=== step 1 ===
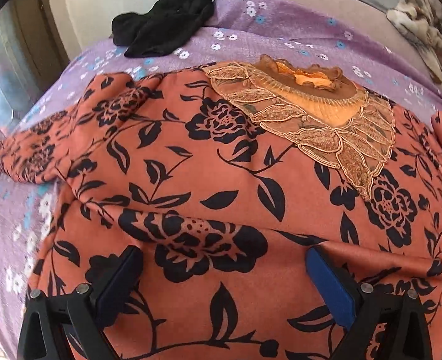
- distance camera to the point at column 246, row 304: 0.081 m
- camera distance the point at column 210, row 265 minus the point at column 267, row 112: -0.077 m
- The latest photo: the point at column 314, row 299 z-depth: 0.080 m
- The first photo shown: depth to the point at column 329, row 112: 0.180 m
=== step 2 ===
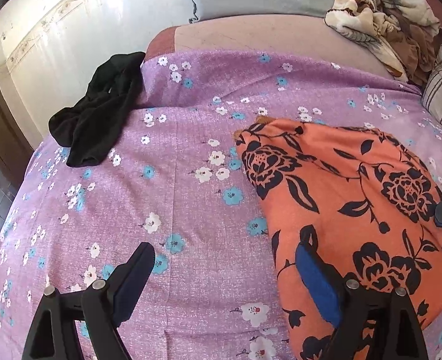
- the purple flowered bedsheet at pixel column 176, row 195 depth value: 0.229 m
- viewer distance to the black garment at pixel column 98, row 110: 0.338 m
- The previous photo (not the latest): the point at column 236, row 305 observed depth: 0.080 m
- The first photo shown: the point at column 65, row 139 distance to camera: 0.174 m
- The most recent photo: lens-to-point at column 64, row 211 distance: 0.245 m
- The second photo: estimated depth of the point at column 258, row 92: 0.368 m
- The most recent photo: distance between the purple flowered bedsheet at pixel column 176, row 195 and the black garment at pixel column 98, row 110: 0.296 m
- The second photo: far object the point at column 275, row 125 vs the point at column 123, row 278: The point at column 275, row 125
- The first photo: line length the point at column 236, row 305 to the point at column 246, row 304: 0.005 m
